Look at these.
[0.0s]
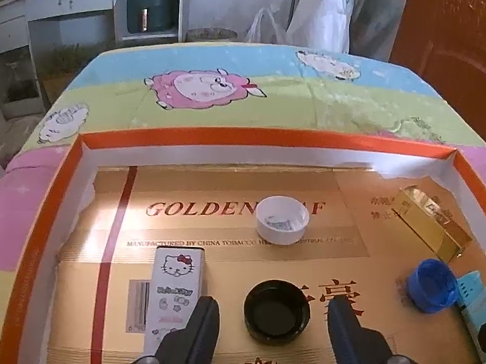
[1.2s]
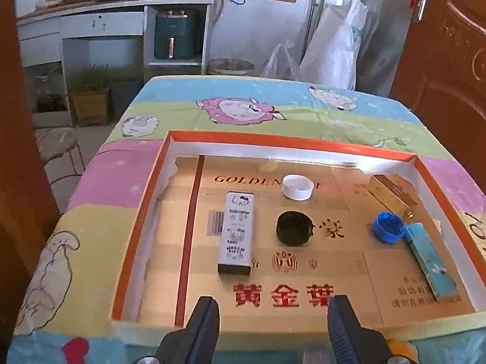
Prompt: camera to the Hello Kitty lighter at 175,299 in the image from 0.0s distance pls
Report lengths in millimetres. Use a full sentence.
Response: The picture puts the Hello Kitty lighter at 175,299 in the image from 0.0s at a depth of 134 mm.

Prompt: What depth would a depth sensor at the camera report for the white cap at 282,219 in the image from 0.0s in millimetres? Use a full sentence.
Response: The white cap at 282,219 in the image from 0.0s appears at a camera distance of 176 mm.

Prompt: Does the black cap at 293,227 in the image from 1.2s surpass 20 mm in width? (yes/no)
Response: Yes

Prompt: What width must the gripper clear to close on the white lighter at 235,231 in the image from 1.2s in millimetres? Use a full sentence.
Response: The width of the white lighter at 235,231 in the image from 1.2s is 26 mm.

